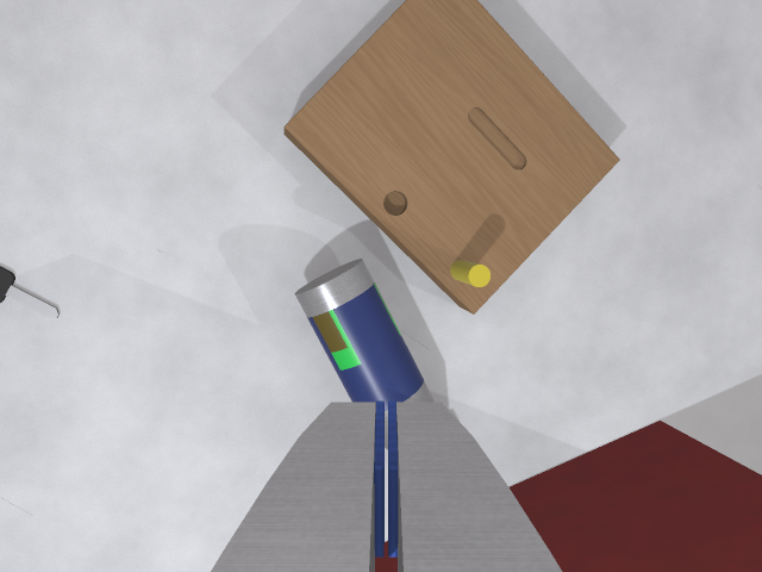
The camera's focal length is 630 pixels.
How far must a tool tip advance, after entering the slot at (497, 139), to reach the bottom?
0.003 m
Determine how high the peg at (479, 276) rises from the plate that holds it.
0.038 m
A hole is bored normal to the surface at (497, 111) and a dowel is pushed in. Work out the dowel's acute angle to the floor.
90 degrees
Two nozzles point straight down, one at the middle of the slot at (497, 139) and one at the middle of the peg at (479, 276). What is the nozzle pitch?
0.078 m
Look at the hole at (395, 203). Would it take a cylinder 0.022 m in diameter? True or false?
false
